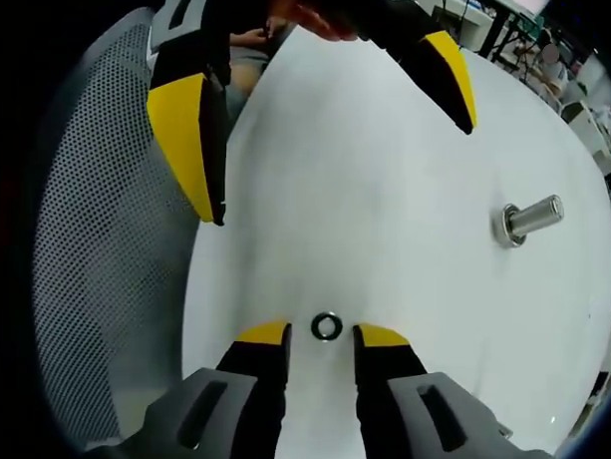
- For my depth test, please say which of the spot at pixel (202, 177) and the washer near (326, 326) is the farther object.
A: the spot at pixel (202, 177)
B: the washer near (326, 326)
- B: the washer near (326, 326)
- the depth at the spot at pixel (311, 327)?
A: 0.170 m
B: 0.120 m
C: 0.085 m
- B: 0.120 m
- Depth order question: does the spot at pixel (447, 134) come after the spot at pixel (347, 59) going away from the camera?
A: Yes
B: No
- B: No
- Need the farther of the spot at pixel (401, 193) and the spot at pixel (228, 148) from the camera.
A: the spot at pixel (228, 148)
B: the spot at pixel (401, 193)
- A: the spot at pixel (228, 148)
- What's the depth of the spot at pixel (423, 300) in this frame?
A: 0.196 m
B: 0.117 m
- B: 0.117 m
- How much distance lies between the spot at pixel (202, 177) and the washer near (326, 326), point to point?
A: 0.107 m
B: 0.273 m
C: 0.067 m
D: 0.171 m
- A: 0.107 m
